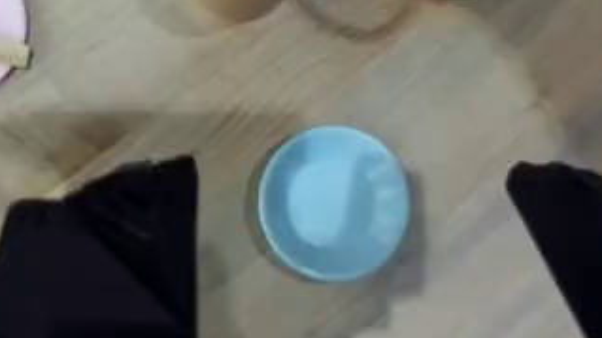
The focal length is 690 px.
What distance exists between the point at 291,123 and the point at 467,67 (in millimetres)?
104

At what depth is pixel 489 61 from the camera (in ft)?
1.302

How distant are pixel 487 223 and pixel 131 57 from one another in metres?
0.211

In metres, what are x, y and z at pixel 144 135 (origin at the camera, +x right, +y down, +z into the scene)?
(-0.080, -0.017, 0.345)

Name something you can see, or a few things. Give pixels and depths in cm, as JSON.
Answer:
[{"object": "blue plate", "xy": [336, 199], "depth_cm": 36.6}]

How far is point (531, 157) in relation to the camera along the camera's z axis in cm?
40.1

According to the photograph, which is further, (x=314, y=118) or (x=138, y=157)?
(x=314, y=118)

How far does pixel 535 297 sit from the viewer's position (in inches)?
15.67

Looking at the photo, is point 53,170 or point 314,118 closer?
point 53,170

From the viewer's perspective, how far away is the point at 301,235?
36.1 cm

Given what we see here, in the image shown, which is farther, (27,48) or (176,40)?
(176,40)

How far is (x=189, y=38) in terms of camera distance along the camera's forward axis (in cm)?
35.2

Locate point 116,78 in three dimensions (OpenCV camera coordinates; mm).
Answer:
(-95, -46, 342)

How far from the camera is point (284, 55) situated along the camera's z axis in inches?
14.40

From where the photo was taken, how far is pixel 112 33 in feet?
1.121

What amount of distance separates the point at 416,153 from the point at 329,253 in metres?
0.073

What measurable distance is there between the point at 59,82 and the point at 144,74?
43mm

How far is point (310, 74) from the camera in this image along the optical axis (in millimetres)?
369
